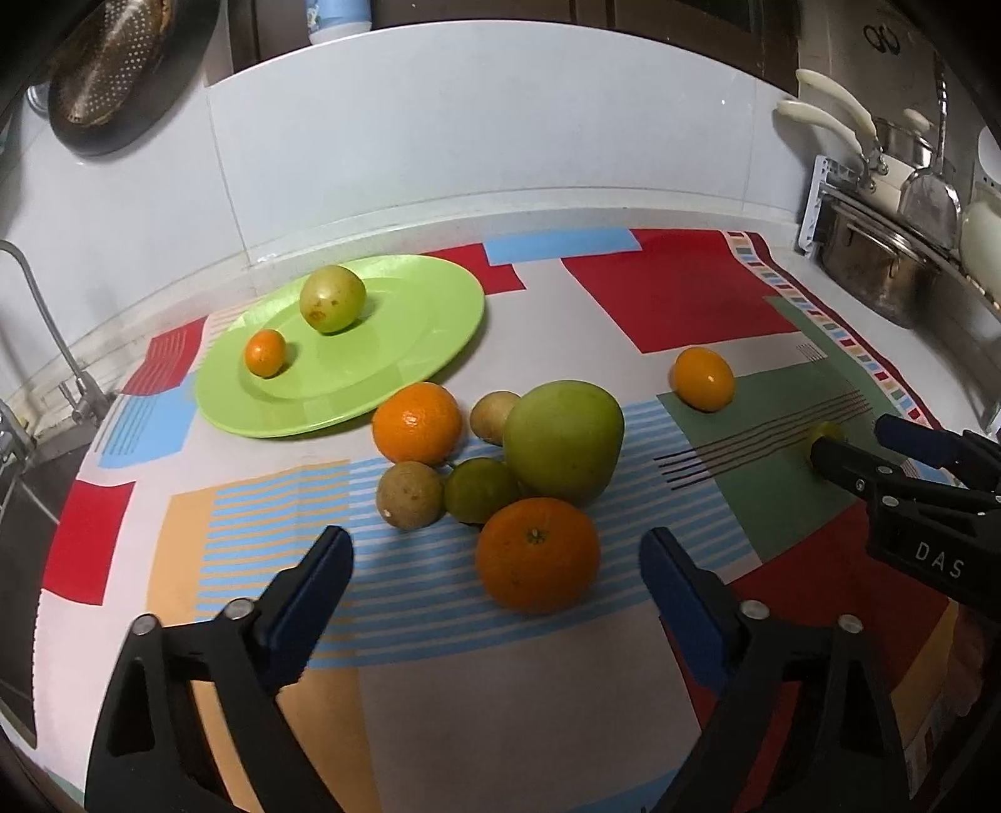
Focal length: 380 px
Which is closer to where the photo was taken from, the small orange fruit at pixel x=537, y=548 or the green plate at pixel x=422, y=311?
Answer: The small orange fruit.
Any idea how wide the small orange fruit at pixel x=537, y=548 is?
Answer: 4.1 cm.
